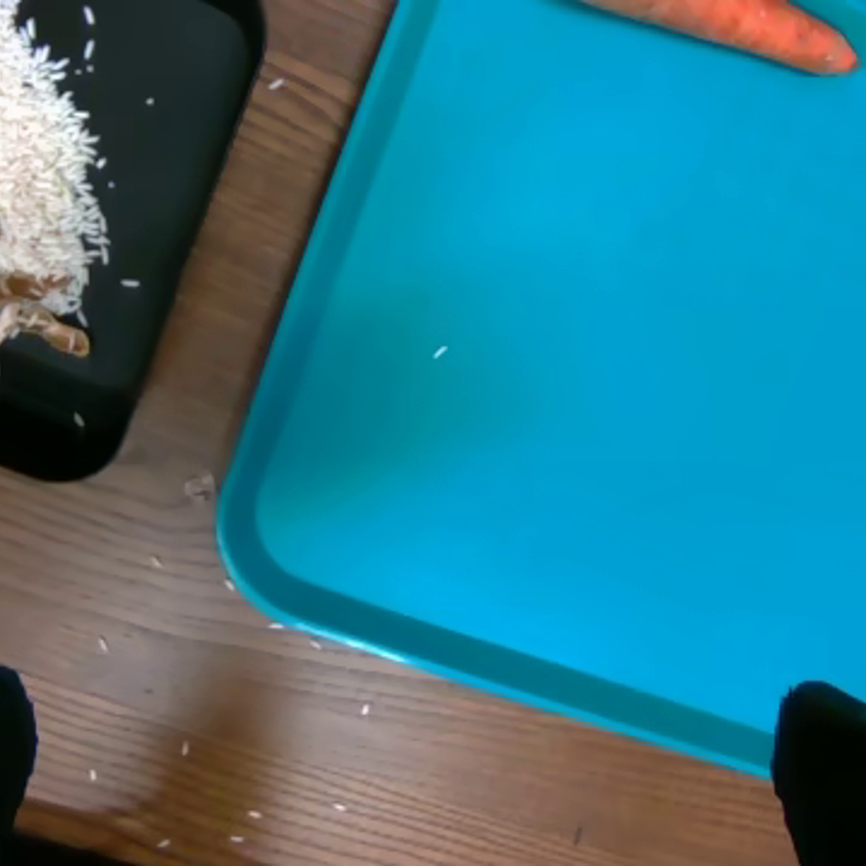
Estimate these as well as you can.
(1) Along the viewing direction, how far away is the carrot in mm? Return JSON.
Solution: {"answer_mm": 273}
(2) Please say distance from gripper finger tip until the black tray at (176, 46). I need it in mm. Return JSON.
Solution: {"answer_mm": 262}
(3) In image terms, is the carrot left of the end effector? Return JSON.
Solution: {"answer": false}
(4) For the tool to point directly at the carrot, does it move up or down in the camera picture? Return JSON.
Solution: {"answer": "up"}
